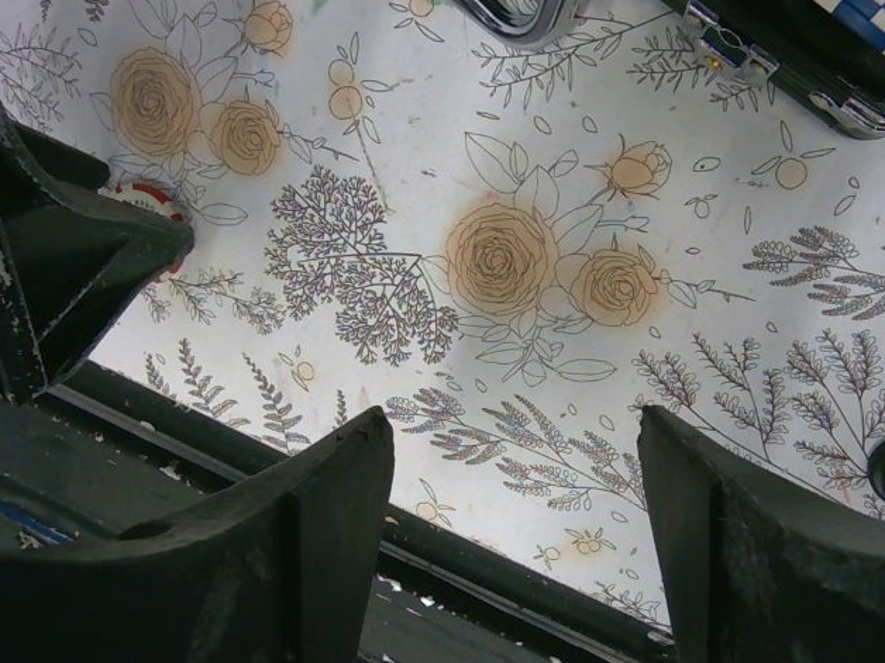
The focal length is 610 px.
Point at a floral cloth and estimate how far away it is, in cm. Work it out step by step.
Pixel: (560, 235)
Edges: (512, 51), (512, 559)
Apparent span = 559 − 51 = 508 px
Real span ≈ 18.4 cm
Distance from the camera = focal length × real span ÷ apparent span = 610 × 18.4 ÷ 508 = 22.1 cm
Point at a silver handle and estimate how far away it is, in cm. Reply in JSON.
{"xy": [527, 31], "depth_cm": 19.0}
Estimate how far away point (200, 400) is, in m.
0.255
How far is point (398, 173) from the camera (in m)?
0.216
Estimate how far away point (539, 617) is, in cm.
24.6
